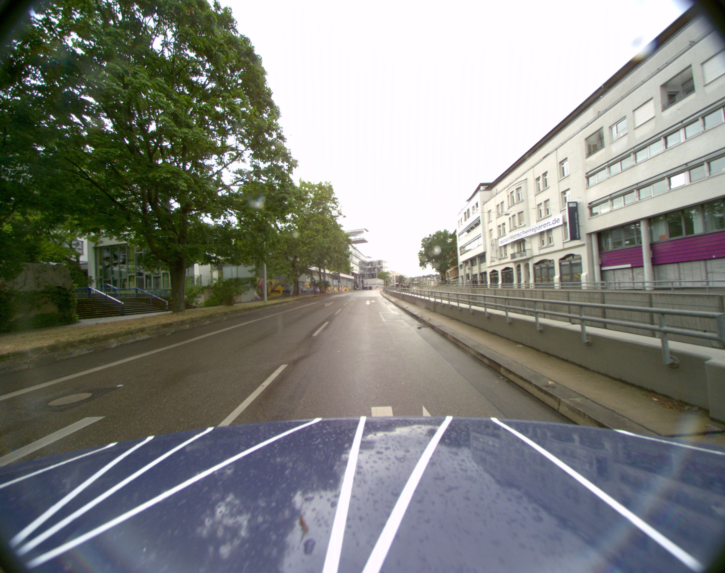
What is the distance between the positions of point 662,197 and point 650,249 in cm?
400

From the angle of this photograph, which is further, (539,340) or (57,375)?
(57,375)

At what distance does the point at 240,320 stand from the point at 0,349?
7.66m

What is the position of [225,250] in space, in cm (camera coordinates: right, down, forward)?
(-893, -252, 1644)

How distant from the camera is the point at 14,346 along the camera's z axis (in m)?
7.29

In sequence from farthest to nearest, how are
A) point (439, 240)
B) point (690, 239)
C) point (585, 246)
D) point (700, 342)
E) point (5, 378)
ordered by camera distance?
1. point (439, 240)
2. point (585, 246)
3. point (690, 239)
4. point (700, 342)
5. point (5, 378)

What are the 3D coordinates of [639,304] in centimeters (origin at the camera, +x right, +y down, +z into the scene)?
(1129, 62, 1044)

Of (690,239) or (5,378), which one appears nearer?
(5,378)

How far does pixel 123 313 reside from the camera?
19223mm

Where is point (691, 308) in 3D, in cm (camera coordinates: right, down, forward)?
(1125, 67, 875)

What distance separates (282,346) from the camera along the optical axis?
7.52 m

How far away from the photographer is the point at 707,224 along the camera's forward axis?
57.9 feet

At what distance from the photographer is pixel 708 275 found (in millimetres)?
17543

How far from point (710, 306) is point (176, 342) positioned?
17596 millimetres

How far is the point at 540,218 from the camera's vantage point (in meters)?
32.4

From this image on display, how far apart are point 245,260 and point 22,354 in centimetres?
1708

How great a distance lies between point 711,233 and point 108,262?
6732cm

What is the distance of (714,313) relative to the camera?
26.9 feet

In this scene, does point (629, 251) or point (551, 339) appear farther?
point (629, 251)

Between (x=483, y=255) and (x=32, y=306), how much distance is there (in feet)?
182

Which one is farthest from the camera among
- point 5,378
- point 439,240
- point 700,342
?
point 439,240

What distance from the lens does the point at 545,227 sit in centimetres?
3076

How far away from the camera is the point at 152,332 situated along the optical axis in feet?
31.5
